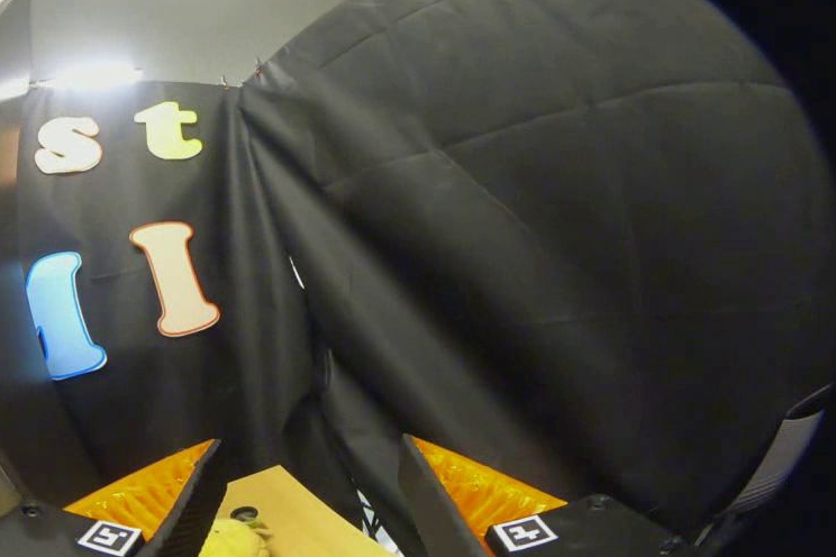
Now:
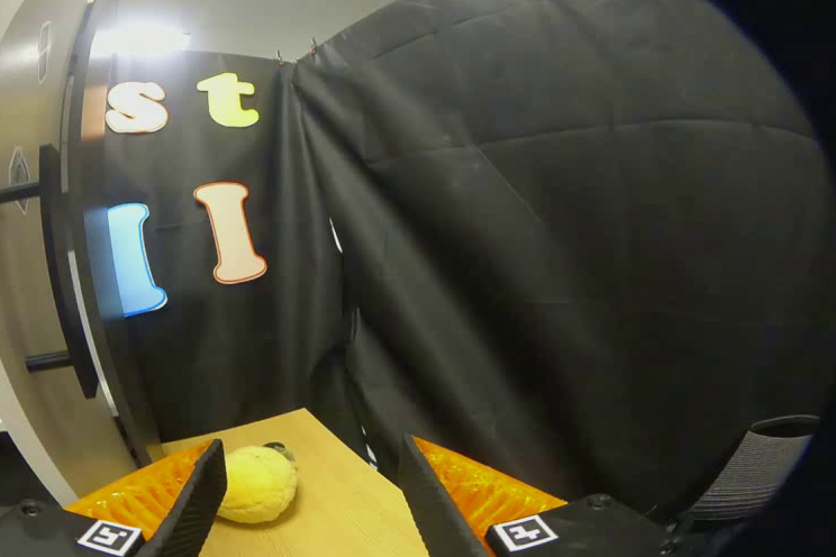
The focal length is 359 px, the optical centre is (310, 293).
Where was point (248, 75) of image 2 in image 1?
[190, 103]
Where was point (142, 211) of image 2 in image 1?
[74, 261]
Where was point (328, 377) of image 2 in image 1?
[305, 429]
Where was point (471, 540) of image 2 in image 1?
on the gripper
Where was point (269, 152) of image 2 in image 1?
[216, 185]
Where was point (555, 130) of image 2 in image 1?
[528, 118]
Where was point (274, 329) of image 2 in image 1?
[237, 381]
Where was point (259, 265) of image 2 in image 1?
[210, 313]
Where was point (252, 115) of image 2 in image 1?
[194, 145]
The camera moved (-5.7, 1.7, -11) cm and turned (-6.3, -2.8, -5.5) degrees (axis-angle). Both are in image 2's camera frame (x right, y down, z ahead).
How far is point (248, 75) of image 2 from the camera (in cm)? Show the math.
Match in image 1: (190, 103)
Lens distortion: too large to triangulate
Depth ≈ 102.9 cm
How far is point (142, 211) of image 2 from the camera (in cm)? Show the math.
Match in image 1: (74, 261)
Lens distortion: too large to triangulate
Depth ≈ 75.4 cm
